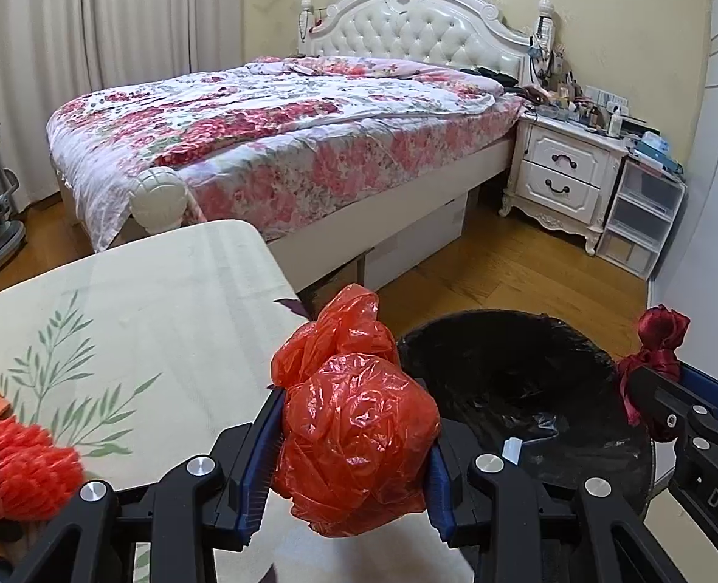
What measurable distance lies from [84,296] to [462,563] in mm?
336

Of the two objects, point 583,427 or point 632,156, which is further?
point 632,156

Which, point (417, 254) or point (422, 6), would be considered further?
point (422, 6)

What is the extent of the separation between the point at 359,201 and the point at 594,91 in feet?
5.376

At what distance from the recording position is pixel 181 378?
8.05 inches

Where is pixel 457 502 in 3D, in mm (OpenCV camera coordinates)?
(21, 44, 67)

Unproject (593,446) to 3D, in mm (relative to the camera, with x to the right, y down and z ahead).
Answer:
(238, 152, 298)

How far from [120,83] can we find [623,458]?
10.242 ft

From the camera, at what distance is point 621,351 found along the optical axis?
1076 millimetres

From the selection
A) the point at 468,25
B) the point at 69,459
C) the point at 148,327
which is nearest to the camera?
the point at 69,459

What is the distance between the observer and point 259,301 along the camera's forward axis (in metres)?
0.268

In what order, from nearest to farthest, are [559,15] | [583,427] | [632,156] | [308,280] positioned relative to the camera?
[583,427]
[308,280]
[632,156]
[559,15]

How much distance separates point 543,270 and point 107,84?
116.68 inches

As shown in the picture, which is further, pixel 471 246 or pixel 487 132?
pixel 471 246

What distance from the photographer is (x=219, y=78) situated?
1.815 meters

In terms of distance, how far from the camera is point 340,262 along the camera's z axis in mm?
983

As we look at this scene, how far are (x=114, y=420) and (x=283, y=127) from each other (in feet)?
2.217

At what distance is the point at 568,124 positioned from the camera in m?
1.398

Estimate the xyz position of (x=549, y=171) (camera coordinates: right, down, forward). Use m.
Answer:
(0.892, -0.562, 1.517)

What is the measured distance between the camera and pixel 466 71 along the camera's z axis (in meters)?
1.610

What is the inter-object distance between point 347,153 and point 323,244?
0.224 meters

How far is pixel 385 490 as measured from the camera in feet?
0.267

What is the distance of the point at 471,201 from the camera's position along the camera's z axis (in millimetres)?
1700
